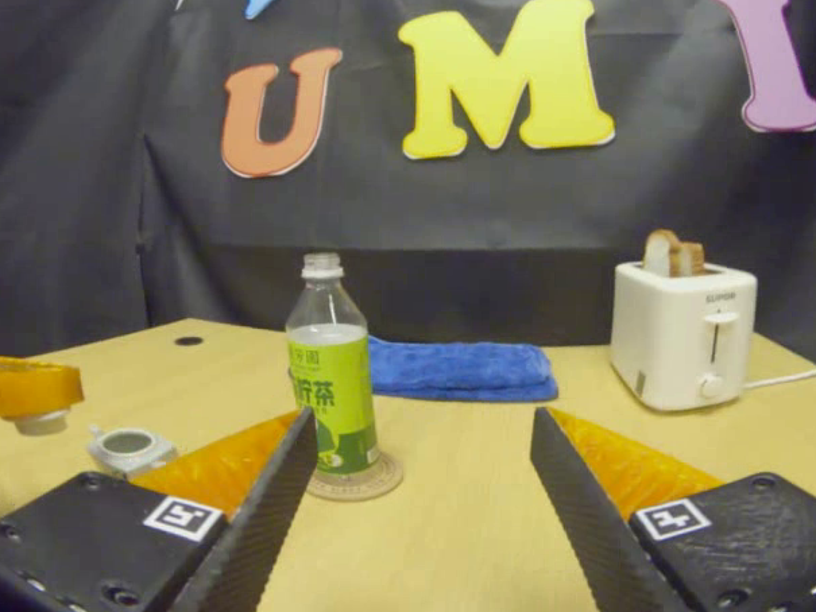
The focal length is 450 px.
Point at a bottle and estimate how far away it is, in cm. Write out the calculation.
Position in the image: (325, 324)
Edge pixels: (288, 368), (369, 360)
Size in pixels = sqrt((369 - 288)**2 + (368 - 360)**2) = 81 px
Physical size ~ 5.7 cm
Distance from the camera = focal length * physical size / size in pixels = 450 * 5.7 / 81 = 31.7 cm
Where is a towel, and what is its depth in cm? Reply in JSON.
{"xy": [517, 378], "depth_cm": 49.3}
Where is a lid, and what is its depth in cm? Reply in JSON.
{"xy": [320, 263], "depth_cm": 31.0}
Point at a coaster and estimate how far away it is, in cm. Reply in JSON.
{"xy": [362, 485], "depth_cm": 29.3}
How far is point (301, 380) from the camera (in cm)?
29.1
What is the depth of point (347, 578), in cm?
18.9
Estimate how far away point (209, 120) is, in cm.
99.8
